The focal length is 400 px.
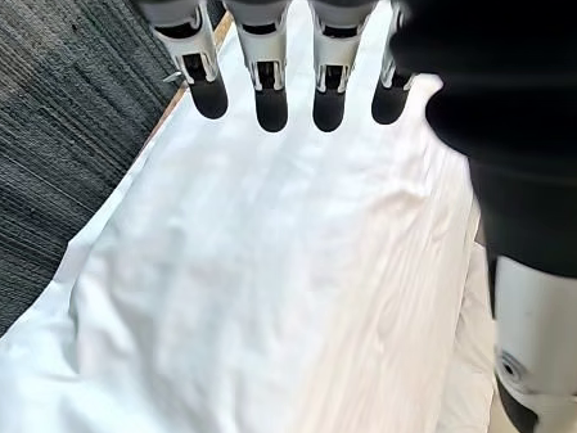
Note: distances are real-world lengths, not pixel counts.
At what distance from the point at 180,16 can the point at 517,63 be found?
9.5 centimetres

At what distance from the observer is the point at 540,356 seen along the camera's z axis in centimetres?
7.1

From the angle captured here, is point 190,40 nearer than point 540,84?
No

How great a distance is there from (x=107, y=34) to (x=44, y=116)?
0.176 metres

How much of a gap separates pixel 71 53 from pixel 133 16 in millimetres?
140

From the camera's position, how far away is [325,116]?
0.188 meters

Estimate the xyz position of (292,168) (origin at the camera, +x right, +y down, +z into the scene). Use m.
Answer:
(0.004, -0.042, 0.358)

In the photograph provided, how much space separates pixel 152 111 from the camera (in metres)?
0.805

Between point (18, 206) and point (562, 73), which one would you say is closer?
point (562, 73)

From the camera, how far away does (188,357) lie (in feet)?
0.933

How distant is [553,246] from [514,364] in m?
0.031

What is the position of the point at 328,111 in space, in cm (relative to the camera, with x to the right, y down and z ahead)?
(1.9, -4.9, 18.5)

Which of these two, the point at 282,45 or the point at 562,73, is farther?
the point at 282,45

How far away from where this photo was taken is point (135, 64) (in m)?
0.757

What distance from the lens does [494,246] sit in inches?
2.71

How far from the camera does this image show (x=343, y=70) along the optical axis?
163 mm

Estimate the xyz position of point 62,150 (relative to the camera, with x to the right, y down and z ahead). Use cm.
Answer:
(-35.4, -10.4, 67.5)

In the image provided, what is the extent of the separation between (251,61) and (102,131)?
64.5 centimetres

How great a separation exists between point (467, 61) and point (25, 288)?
2.500ft

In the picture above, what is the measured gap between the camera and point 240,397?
0.279 m

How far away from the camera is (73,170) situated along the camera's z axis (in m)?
0.698

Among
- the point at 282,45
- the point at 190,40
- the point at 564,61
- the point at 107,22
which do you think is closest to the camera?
the point at 564,61

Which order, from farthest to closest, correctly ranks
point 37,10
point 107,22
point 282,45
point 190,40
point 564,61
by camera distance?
point 107,22 > point 37,10 > point 282,45 > point 190,40 > point 564,61
